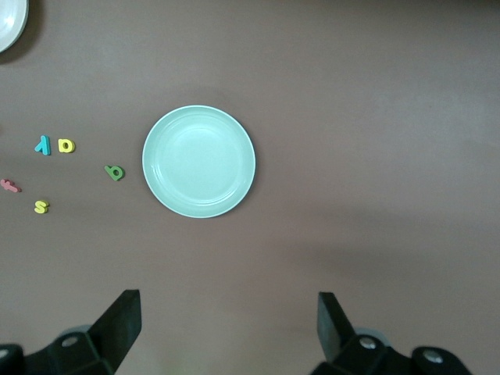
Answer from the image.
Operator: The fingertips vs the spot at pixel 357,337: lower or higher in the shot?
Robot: higher
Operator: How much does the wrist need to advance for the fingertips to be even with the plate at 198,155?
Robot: 15.6 in
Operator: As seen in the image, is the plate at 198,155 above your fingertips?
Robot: yes
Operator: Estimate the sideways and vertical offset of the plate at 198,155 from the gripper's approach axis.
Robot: left by 3.2 in, up by 2.9 in
